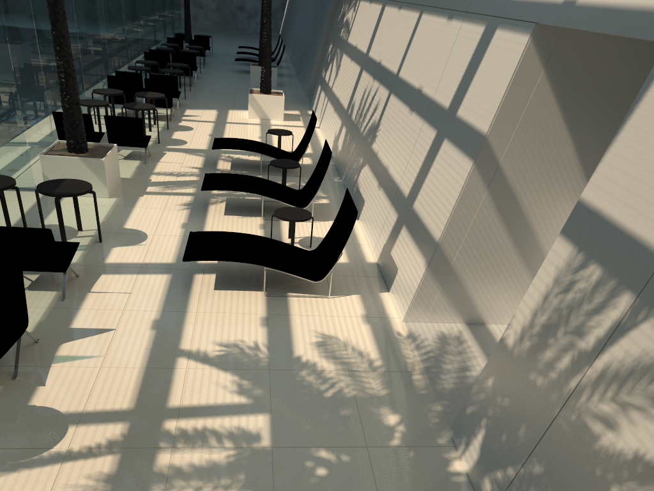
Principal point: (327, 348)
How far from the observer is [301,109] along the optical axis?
17612 mm

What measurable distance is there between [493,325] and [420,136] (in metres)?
2.73

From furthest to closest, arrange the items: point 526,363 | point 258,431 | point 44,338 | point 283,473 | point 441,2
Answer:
point 441,2 → point 44,338 → point 258,431 → point 283,473 → point 526,363

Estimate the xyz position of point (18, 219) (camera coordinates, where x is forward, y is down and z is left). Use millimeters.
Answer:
(8262, -1921, 4582)

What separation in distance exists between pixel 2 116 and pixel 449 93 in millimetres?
6863

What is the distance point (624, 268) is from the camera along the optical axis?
135 inches

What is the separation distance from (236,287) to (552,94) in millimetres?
4118

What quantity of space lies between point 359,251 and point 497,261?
2546 millimetres

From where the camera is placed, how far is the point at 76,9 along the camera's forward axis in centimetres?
1274

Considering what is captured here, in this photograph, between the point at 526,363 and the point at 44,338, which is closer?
the point at 526,363

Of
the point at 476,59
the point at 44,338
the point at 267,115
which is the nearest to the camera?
the point at 44,338

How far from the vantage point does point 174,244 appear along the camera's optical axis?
804 cm

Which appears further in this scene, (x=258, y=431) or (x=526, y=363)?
(x=258, y=431)

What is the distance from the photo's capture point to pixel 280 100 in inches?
613

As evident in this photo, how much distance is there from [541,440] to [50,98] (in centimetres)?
1160

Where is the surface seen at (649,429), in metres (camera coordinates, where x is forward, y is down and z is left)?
(3.02, 0.44, -1.75)

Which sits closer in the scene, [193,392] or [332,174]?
[193,392]

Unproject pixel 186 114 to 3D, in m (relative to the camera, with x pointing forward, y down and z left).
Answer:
(15.40, -6.48, 3.90)

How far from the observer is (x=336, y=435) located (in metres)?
4.92

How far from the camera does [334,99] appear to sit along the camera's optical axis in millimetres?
14236

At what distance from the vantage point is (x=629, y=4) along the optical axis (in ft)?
12.8

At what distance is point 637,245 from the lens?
3.38 meters

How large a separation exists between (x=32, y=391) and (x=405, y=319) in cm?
405
